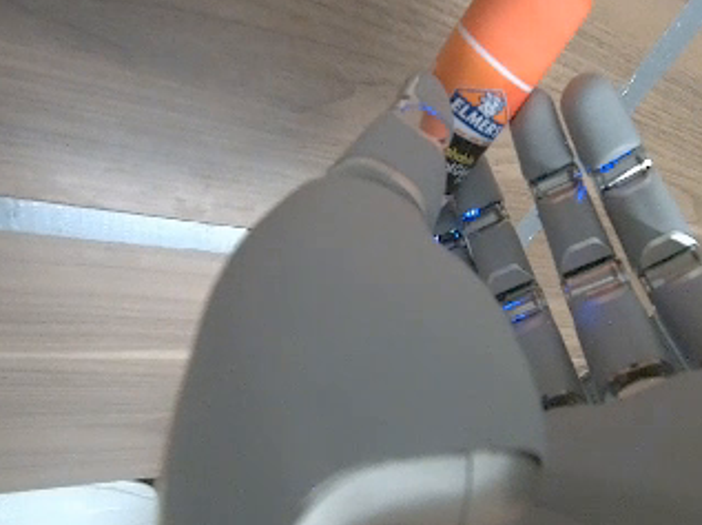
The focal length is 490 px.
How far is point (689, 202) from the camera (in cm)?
35.8
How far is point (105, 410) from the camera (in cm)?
32.0
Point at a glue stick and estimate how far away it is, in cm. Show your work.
Pixel: (528, 9)
Edges: (450, 36), (527, 92)
Size in the image = √((527 − 450)² + (92 − 36)²) = 95 px
Actual size ≈ 2.5 cm
Distance = focal length × actual size / size in the image = 490 × 2.5 / 95 = 12.9 cm
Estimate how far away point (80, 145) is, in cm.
19.1
